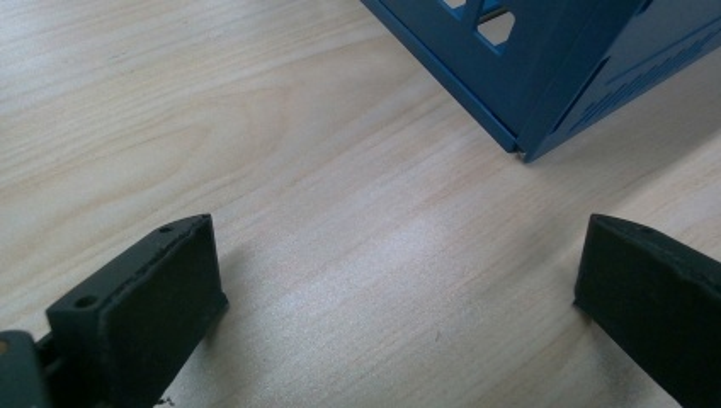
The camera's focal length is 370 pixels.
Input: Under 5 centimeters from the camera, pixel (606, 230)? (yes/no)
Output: No
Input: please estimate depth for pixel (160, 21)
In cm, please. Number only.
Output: 14.5
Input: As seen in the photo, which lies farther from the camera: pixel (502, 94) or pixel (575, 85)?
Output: pixel (502, 94)
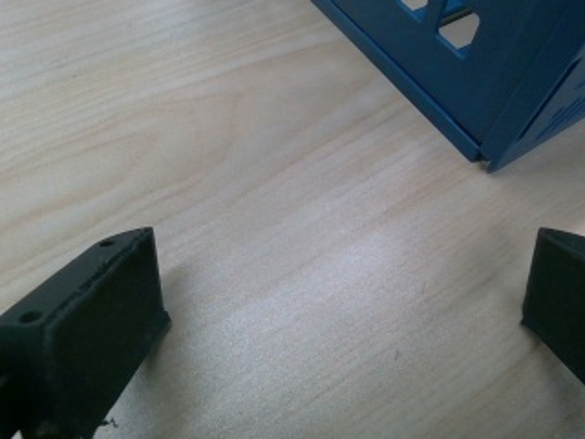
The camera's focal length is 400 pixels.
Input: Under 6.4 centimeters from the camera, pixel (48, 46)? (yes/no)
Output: No
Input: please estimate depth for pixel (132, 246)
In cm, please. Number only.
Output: 7.3
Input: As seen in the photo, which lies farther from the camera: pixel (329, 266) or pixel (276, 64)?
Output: pixel (276, 64)
